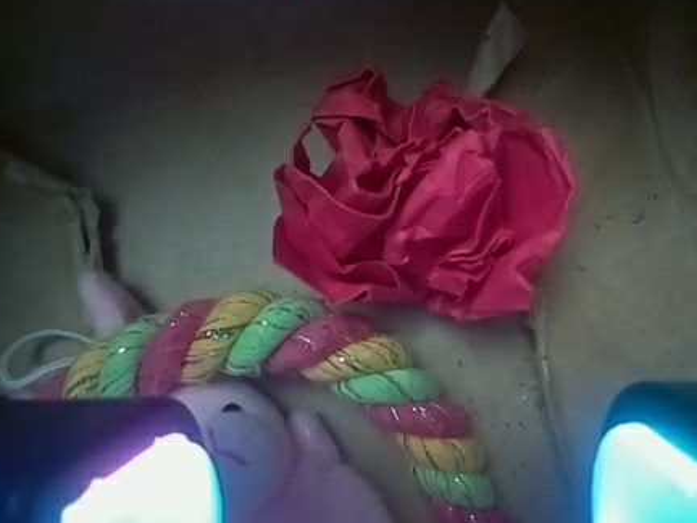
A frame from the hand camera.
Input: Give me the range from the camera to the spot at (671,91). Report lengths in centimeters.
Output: 13.3cm
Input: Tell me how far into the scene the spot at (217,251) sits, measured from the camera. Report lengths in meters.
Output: 0.137m
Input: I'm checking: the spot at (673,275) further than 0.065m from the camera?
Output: Yes
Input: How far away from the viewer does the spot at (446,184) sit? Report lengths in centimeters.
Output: 9.4cm
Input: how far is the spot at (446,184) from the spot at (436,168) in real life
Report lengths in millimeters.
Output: 3mm
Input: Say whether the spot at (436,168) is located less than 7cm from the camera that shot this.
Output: No
